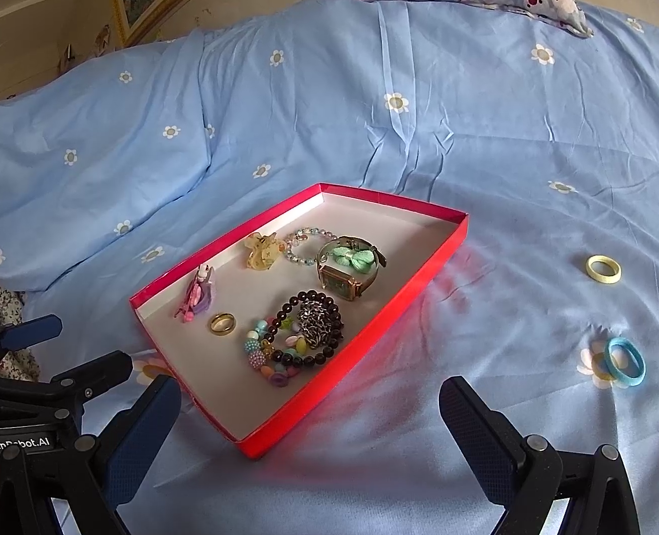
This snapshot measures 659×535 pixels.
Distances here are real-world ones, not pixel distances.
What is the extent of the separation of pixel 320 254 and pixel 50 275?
0.62 metres

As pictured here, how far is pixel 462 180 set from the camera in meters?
0.41

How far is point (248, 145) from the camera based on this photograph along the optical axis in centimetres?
71.8

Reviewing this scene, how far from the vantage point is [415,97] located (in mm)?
501

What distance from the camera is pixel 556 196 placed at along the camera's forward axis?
0.32 meters

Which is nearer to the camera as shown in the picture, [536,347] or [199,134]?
[536,347]

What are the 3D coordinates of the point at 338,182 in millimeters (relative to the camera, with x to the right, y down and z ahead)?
(18, -154, 545)

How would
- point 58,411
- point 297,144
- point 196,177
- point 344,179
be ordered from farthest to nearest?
point 196,177, point 297,144, point 344,179, point 58,411

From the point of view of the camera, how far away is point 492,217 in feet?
1.05

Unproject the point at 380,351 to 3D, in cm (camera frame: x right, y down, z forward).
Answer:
(3.5, 5.6, 20.0)

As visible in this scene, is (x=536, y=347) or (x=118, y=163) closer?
(x=536, y=347)

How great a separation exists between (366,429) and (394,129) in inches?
20.11

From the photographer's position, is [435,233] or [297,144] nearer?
[435,233]

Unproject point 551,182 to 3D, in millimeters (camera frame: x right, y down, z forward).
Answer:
(327, -129, 356)

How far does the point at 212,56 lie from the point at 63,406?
3.226 ft

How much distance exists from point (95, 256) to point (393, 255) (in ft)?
2.04

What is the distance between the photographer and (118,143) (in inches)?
25.25

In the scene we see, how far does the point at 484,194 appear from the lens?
35.1cm

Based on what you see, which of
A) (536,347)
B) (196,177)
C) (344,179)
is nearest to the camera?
(536,347)

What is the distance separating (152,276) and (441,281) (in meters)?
0.38

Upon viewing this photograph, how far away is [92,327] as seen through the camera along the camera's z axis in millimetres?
318

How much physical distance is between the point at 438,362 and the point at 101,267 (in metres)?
0.59

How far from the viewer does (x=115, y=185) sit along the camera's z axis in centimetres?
60.7
